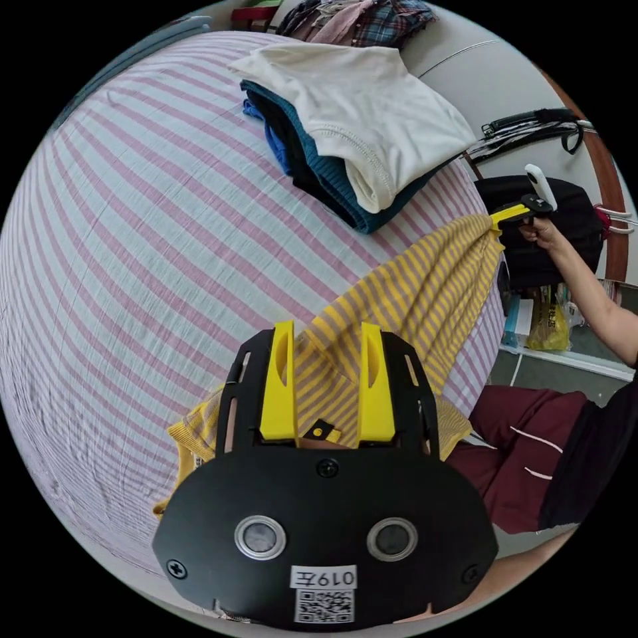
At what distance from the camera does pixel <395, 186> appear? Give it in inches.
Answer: 4.4 in
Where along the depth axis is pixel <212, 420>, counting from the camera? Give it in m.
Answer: 0.130 m
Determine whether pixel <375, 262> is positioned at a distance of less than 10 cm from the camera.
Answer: No
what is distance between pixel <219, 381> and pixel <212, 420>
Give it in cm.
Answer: 3.5 cm
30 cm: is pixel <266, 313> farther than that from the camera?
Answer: No
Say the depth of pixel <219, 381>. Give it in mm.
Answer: 141 mm
